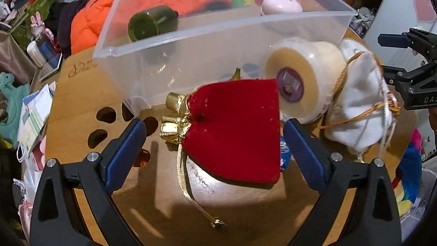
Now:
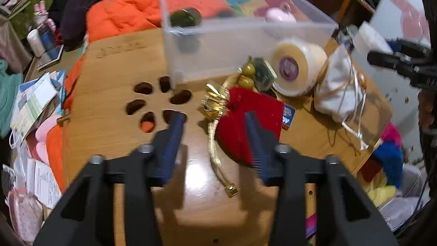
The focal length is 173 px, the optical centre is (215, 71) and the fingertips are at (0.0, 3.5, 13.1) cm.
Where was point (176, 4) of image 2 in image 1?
[158, 0]
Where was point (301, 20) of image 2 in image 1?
[308, 7]
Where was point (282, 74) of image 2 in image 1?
[281, 92]
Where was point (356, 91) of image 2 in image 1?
[385, 118]
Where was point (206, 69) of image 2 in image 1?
[177, 88]
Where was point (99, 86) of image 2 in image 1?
[68, 111]
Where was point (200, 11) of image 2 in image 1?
[177, 8]
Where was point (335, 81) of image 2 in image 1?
[355, 106]
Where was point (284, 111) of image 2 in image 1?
[281, 148]
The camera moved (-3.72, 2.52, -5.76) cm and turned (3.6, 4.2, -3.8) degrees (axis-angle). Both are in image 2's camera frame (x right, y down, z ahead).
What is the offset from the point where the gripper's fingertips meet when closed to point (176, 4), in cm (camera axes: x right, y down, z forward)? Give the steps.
Same point in image 1: (158, 0)
Lens distortion: too large to triangulate
Depth by eye ≈ 28.0 cm
Right of the camera ≈ -6.7 cm
Down from the camera ≈ -11.8 cm
From the fingertips = (right, down, depth) - fingertips = (-6.7, -11.8, 28.0) - (0.0, 3.5, 13.1) = (-6.7, -15.3, 14.9) cm
Between the fingers? no
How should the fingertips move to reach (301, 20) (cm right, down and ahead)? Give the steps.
Same point in image 1: (308, 7)
Lens distortion: too large to triangulate
Depth by eye ≈ 29.1 cm
Right of the camera ≈ 16.6 cm
Down from the camera ≈ -9.9 cm
From the fingertips = (right, down, depth) - fingertips = (16.6, -9.9, 29.1) - (0.0, 3.5, 13.1) = (16.6, -13.4, 16.0) cm
Between the fingers? no
